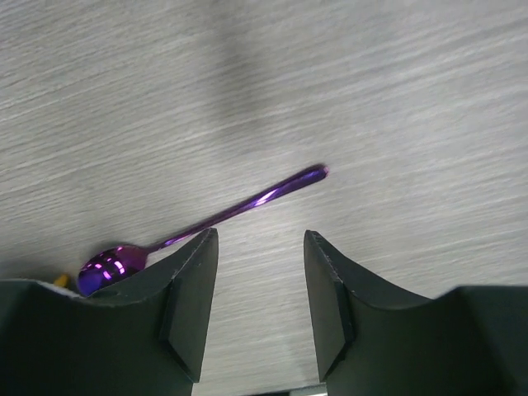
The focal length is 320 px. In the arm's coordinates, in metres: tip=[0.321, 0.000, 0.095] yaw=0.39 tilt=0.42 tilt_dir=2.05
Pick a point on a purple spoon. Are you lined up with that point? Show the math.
Purple spoon: pixel (114, 264)
Spot straight below the gripper: (265, 171)
Offset right in the image ~ -0.110 m
Offset up in the image ~ -0.068 m
Image right, in the arm's axes = (cos(yaw), sin(yaw)) = (cos(0.39), sin(0.39)) = (0.925, 0.380)
Image up, in the arm's axes = (-sin(yaw), cos(yaw)) = (-0.380, 0.925)
Move = offset right * image right + offset up * image up = -0.110 * (0.925, 0.380) + (-0.068) * (-0.380, 0.925) = (-0.076, -0.105) m
Goal = tip + move = (0.321, 0.000) + (-0.076, -0.105) = (0.245, -0.105) m
Distance to move = sqrt((-0.076)**2 + (-0.105)**2) = 0.130 m
Lined up (within 0.02 m)? 0.130 >= 0.02, so no
